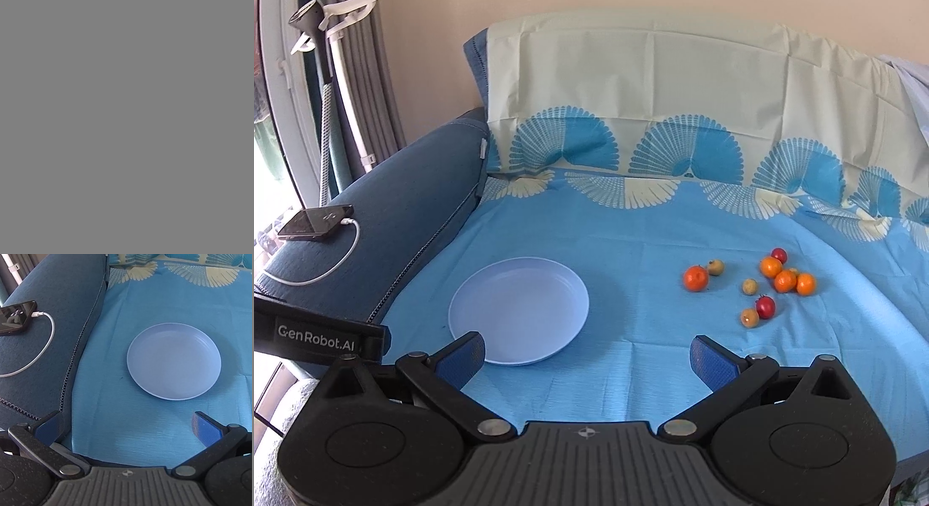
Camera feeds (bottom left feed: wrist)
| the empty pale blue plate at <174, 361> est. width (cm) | 20.0 |
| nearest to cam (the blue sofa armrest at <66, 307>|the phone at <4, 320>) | phone |
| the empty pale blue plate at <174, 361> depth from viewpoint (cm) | 41.5 |
